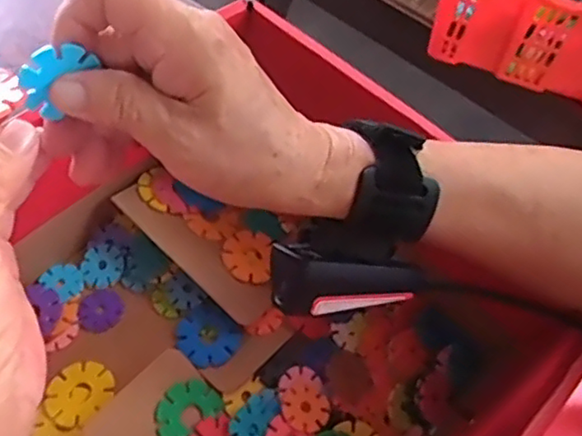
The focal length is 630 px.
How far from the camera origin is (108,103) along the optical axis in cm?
23.3

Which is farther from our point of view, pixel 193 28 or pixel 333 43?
pixel 333 43

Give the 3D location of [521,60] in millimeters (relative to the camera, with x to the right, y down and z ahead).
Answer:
(318, -218, 876)

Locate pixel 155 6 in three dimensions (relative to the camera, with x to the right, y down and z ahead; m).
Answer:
(-0.049, -0.076, 0.220)

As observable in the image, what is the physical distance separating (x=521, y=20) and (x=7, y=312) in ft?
2.556

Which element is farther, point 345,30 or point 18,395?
point 345,30

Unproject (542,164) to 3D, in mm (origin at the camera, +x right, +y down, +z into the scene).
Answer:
(114, -24, 292)

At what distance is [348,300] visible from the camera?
0.991 ft

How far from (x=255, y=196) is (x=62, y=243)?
0.262 m

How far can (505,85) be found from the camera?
0.916 m

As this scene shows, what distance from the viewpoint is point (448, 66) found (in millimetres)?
961

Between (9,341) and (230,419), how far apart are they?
23.2 cm

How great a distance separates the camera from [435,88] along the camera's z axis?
3.319 feet

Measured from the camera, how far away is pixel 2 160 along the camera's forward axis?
0.211 metres

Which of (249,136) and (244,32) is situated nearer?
(249,136)

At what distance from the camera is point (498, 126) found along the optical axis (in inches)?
39.63

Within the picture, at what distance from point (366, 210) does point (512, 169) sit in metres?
0.073

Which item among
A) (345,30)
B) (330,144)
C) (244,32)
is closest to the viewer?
(330,144)

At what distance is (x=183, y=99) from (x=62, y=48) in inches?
1.95

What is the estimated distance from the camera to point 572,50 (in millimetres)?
839

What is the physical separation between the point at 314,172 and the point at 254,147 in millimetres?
29

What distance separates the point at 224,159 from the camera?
238 mm

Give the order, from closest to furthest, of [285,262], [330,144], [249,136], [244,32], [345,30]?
[249,136] < [330,144] < [285,262] < [244,32] < [345,30]
